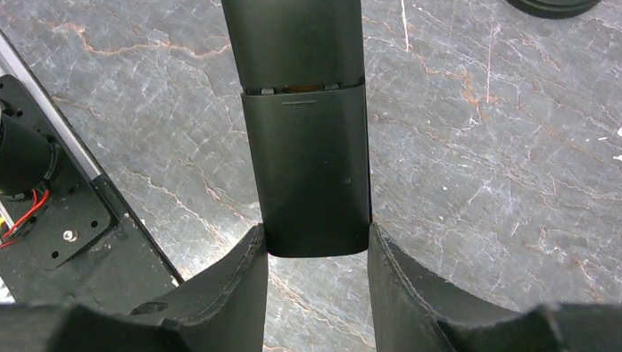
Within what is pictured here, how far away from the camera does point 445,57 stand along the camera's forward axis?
365 millimetres

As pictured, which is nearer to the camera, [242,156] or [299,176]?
[299,176]

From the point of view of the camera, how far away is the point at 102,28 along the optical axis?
0.408 meters

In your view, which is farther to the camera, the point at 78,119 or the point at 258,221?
the point at 78,119

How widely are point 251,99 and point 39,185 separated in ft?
1.019

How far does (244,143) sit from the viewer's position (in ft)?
1.168

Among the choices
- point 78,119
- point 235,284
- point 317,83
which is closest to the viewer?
point 235,284

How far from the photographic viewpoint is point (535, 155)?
0.331 meters

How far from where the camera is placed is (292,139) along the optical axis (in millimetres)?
126

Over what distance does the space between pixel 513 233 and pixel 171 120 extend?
0.321 metres

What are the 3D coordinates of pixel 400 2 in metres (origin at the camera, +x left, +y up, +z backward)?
(-0.090, 0.174, -0.388)

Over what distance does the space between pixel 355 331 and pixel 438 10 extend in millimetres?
312

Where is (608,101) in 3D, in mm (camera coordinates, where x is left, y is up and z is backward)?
(-269, 67, -339)

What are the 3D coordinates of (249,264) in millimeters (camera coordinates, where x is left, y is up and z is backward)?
(16, -24, -103)

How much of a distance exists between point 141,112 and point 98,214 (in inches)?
4.10

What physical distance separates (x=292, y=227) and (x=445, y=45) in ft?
0.999

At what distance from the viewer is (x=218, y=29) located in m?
0.395

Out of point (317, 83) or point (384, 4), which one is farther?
point (384, 4)

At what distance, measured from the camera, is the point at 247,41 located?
0.376 feet

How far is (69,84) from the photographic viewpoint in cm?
39.1

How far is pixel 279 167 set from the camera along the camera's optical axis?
0.130 metres

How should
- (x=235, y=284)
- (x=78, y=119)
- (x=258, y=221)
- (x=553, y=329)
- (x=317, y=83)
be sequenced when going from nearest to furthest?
1. (x=553, y=329)
2. (x=235, y=284)
3. (x=317, y=83)
4. (x=258, y=221)
5. (x=78, y=119)

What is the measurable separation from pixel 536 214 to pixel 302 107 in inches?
10.97
